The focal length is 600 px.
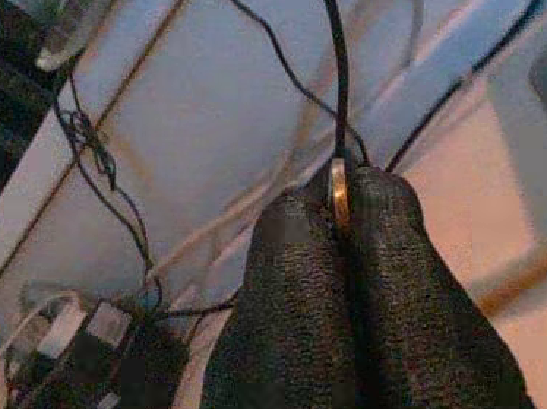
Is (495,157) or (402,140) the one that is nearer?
(495,157)

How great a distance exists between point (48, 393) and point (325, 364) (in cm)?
53.3

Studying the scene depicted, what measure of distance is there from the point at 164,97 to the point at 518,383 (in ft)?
1.36

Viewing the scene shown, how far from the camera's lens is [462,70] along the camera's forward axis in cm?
40.7

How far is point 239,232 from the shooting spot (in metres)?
0.52

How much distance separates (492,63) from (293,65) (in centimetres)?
13.5

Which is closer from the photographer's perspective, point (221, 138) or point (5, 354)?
point (221, 138)

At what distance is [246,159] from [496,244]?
0.773ft

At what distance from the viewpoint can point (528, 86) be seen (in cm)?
33.8

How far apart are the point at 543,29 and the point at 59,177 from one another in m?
0.39

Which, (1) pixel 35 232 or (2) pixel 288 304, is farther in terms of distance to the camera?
(1) pixel 35 232

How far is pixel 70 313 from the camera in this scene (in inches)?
21.69

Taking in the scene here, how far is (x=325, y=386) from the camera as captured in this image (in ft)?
0.20

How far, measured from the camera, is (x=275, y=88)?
0.43m

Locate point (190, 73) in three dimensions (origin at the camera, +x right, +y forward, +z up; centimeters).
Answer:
(-6.0, 43.6, 9.6)

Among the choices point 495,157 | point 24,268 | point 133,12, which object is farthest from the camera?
point 24,268

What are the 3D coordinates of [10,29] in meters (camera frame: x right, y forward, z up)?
(-0.220, 0.497, 0.147)

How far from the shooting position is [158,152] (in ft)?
1.59

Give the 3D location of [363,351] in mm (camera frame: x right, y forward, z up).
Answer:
(10, 68, -17)

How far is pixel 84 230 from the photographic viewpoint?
1.830 feet

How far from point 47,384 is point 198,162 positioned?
240 mm

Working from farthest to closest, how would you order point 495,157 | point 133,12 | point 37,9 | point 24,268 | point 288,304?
point 24,268, point 37,9, point 133,12, point 495,157, point 288,304

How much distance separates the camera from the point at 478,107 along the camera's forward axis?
37.6 centimetres
